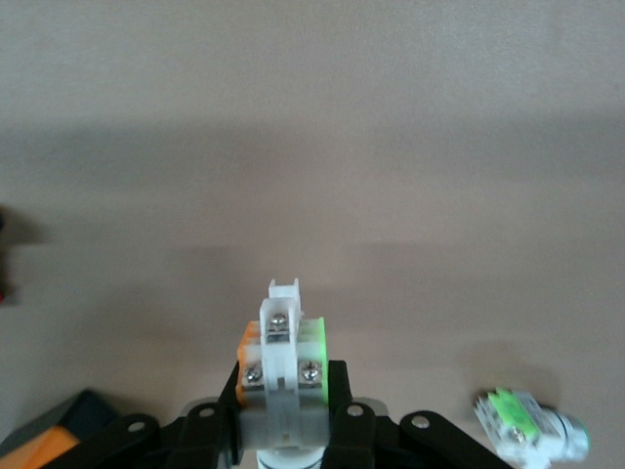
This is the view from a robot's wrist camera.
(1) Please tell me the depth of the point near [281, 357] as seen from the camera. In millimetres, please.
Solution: 123 millimetres
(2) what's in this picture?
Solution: a plain greyish surface with a white, orange and green mechanical part held between black gripper arms at the bottom, and a similar white and green part off to the right.
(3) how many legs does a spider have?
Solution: a spider has eight legs.
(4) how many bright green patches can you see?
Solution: there are two bright green patches.
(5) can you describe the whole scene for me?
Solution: most of the view is a plain, slightly blurry grey-beige surface with soft shadows across it. at the bottom there are black gripper arms around a white part with orange and green sides and some screws. another white and green piece sits at the lower right, and something dark is cut off at the left edge.
